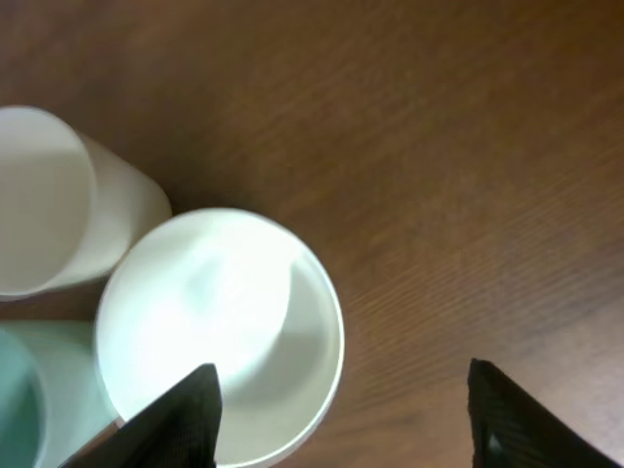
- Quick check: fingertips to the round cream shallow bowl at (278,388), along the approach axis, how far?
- Approximately 104 millimeters.
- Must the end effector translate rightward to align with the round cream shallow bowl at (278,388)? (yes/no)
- No.
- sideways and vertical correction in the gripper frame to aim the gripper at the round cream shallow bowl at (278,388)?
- Left: 31 millimeters; down: 103 millimeters.
